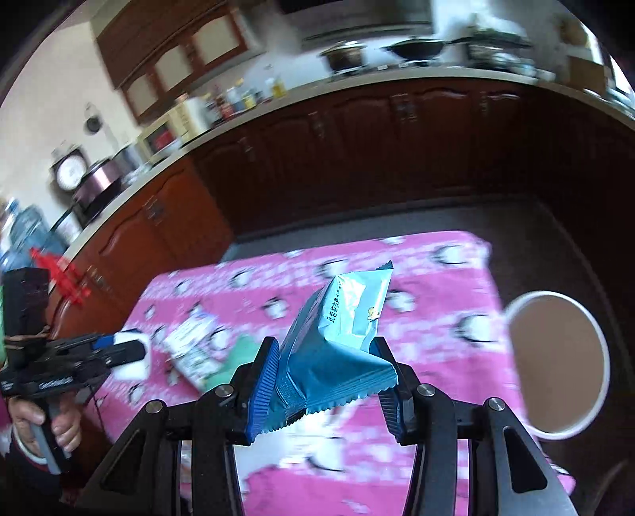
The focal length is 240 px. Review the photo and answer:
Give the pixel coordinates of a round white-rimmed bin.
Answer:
[556, 357]

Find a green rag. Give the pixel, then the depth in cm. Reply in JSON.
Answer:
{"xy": [234, 353], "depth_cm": 29.5}

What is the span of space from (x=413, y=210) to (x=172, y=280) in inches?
48.96

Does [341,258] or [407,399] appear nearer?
[407,399]

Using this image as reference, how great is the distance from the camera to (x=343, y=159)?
112.9cm

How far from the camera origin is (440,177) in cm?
110.7

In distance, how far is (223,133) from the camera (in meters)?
1.052

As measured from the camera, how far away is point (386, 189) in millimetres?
1222

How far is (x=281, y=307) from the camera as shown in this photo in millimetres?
385

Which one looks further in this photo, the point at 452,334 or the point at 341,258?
the point at 341,258

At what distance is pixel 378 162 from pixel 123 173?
4.323 ft

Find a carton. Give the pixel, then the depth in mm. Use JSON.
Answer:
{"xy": [191, 349], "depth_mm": 330}

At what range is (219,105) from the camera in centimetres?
114.7

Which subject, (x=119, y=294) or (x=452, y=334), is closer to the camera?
(x=452, y=334)

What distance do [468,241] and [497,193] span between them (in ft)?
3.805

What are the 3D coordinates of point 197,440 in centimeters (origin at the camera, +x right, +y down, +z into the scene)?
(-3.5, 4.5, 5.3)

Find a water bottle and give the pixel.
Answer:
(24, 234)

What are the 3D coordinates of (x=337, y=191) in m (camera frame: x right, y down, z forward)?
(0.097, -0.494, 1.277)

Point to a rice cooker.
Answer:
(95,183)

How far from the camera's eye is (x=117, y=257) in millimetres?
758

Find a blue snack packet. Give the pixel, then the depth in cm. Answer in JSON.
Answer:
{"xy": [337, 341], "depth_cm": 9.4}

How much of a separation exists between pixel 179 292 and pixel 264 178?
37.17 inches

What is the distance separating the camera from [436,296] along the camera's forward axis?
306 mm
